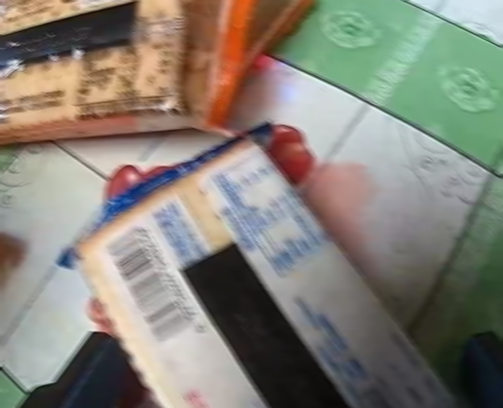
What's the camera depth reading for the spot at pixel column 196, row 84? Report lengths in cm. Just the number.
11.4

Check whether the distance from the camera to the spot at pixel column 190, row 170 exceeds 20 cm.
nope

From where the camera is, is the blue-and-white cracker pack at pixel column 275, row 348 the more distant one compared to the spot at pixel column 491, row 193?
nope

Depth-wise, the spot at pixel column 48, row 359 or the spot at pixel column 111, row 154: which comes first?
spot at pixel column 48, row 359

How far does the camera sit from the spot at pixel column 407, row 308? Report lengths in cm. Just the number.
11.6

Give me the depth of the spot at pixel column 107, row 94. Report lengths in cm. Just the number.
11.6

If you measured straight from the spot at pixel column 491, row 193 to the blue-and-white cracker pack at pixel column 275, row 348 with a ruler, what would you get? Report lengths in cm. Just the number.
8.2

